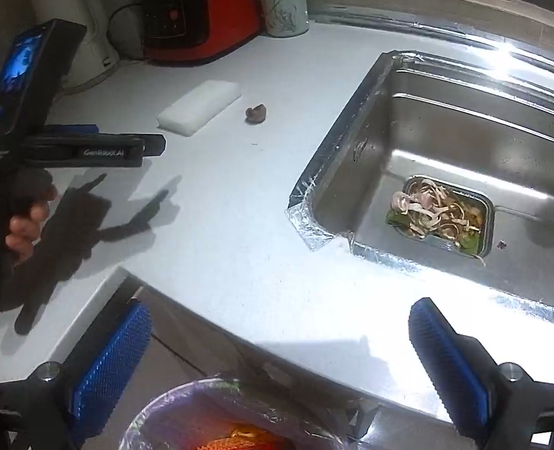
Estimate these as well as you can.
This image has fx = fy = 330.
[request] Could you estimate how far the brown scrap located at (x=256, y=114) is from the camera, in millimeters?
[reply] Approximately 373mm.
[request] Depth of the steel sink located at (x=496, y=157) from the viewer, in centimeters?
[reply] The steel sink located at (x=496, y=157) sits about 49.1cm away.
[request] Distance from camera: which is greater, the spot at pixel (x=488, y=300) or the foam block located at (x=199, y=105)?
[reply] Farther: the foam block located at (x=199, y=105)
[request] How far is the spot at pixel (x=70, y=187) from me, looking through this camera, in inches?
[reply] Depth: 14.5in.
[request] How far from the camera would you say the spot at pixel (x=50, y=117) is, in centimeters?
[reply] The depth is 53.4cm.
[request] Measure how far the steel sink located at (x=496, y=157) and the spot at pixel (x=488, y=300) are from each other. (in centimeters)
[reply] Estimated: 40.6cm.
